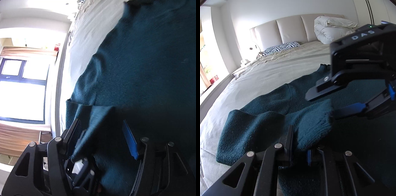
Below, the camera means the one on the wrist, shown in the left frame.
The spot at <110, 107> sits 15.8 centimeters from the camera.
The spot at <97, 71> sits 20.4 centimeters from the camera.
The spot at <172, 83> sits 7.9 centimeters from the camera.
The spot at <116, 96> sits 15.3 centimeters from the camera.
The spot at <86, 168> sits 12.0 centimeters from the camera.
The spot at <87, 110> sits 22.1 centimeters from the camera.
